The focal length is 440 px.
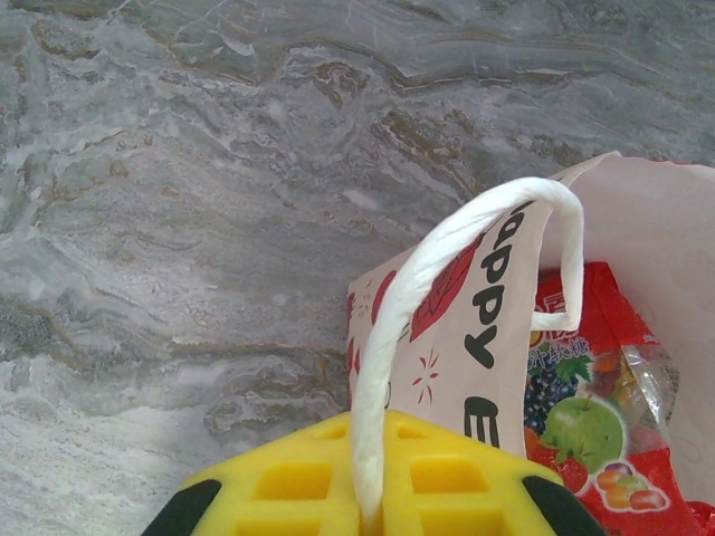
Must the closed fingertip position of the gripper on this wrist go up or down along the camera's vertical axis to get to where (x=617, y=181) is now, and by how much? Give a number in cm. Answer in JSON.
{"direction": "up", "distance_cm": 7.0}

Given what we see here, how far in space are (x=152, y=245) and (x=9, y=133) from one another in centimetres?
14.1

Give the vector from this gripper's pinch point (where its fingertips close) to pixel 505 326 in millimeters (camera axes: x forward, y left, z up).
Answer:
(45, -44, 17)

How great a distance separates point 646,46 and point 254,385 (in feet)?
1.887

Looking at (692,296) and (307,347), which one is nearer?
(692,296)

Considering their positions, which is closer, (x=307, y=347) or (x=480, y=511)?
(x=480, y=511)

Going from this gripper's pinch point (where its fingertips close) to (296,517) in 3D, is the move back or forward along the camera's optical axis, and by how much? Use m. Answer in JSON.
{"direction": "back", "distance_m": 0.036}

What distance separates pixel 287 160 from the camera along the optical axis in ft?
1.262

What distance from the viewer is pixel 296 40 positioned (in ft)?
1.354

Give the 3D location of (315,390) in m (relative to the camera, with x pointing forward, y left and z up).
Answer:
(0.348, 0.038, -0.097)

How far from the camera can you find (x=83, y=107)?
14.03 inches

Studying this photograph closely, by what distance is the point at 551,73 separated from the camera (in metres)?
0.472

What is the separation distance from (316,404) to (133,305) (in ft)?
0.526

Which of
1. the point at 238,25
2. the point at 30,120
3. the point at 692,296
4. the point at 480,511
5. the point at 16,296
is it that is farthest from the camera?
the point at 238,25

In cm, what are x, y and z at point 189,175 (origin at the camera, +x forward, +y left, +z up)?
(36.3, 14.4, 7.7)

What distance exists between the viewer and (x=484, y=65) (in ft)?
1.491

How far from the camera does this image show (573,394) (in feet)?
0.734

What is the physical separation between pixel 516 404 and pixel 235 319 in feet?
0.867

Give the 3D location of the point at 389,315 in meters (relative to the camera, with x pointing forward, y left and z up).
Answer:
(0.067, -0.004, -0.007)

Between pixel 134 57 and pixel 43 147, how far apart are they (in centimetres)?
10.8

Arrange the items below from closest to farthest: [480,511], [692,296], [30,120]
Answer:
[480,511] → [692,296] → [30,120]

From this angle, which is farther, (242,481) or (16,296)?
(16,296)

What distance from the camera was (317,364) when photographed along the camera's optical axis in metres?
0.353

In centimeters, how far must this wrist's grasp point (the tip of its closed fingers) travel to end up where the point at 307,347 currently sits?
26.7

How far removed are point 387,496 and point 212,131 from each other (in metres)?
0.374

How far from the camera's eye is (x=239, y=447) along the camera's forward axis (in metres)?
0.327

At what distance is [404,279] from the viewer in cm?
6.8
